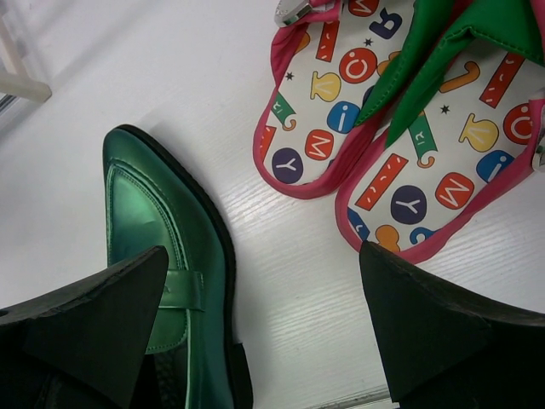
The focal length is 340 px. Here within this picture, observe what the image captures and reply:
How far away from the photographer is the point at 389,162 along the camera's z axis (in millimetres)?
229

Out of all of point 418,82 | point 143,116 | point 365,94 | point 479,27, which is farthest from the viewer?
point 143,116

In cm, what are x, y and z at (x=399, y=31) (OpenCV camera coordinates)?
(8.6, -11.9, 22.7)

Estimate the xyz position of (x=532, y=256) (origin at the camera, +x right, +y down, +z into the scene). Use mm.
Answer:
(186, 36, 239)

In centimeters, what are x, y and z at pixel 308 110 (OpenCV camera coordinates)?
(2.5, -7.1, 24.6)

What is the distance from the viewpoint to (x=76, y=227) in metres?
0.372

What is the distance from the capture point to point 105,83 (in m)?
0.347

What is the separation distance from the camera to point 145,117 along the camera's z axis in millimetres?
334

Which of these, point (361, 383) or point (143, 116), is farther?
point (143, 116)

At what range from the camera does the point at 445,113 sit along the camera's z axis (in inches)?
8.60

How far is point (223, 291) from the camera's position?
0.296m

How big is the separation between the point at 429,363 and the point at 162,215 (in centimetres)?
23.7

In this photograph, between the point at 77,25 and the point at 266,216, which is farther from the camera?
the point at 77,25

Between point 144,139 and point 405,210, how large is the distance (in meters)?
0.226

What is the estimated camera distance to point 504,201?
0.243 meters

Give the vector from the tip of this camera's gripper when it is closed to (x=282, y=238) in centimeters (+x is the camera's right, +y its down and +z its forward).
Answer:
(1.2, 0.8, 14.9)

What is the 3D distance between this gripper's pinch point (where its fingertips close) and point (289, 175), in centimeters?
11.3

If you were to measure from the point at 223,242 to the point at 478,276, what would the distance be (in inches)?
8.16

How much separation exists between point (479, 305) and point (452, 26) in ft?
0.508

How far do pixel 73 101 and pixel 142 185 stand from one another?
0.165 meters

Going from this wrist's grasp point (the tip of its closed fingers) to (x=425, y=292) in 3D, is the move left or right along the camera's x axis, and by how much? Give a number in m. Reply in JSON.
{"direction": "right", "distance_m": 0.044}

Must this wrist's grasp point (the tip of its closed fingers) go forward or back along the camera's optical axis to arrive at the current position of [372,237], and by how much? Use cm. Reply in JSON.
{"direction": "forward", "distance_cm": 8.6}

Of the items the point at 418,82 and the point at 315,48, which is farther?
the point at 315,48

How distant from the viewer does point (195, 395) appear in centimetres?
24.4

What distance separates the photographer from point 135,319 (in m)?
0.115

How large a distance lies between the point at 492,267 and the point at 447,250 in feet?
0.107

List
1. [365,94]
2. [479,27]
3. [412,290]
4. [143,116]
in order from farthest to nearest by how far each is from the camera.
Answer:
[143,116] → [365,94] → [479,27] → [412,290]
